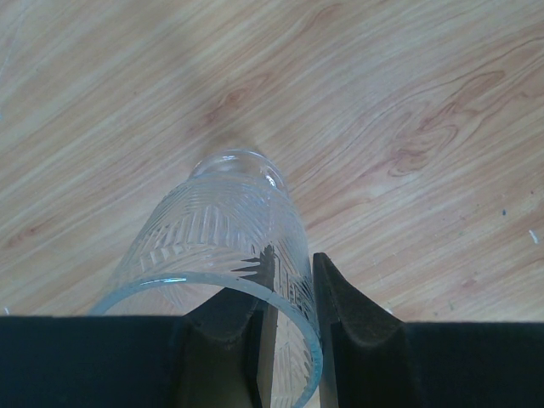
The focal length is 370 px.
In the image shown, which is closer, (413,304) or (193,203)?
(193,203)

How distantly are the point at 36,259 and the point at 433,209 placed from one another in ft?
0.81

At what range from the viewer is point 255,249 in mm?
109

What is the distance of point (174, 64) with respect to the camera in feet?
0.64

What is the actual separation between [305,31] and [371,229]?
12.0 cm

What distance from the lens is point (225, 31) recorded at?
0.19m

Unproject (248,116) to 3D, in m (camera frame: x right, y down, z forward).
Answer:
(-0.012, -0.048, 0.203)

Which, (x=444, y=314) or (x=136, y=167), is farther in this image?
(x=444, y=314)

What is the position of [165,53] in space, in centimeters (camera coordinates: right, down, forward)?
(-5.5, -7.8, 19.3)

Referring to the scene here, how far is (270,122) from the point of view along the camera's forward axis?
204 millimetres

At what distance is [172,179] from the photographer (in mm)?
216

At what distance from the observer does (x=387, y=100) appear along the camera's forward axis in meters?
0.20

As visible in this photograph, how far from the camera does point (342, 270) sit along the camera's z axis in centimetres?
23.5

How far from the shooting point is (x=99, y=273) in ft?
0.78

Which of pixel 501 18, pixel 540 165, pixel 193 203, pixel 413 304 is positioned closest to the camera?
pixel 193 203

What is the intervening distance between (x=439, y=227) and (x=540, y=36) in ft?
0.39

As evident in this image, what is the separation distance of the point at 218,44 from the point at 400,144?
0.11 m
